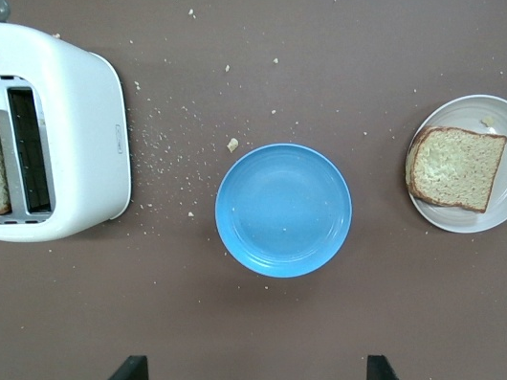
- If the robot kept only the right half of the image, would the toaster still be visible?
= no
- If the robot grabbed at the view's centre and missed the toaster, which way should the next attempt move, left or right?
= left
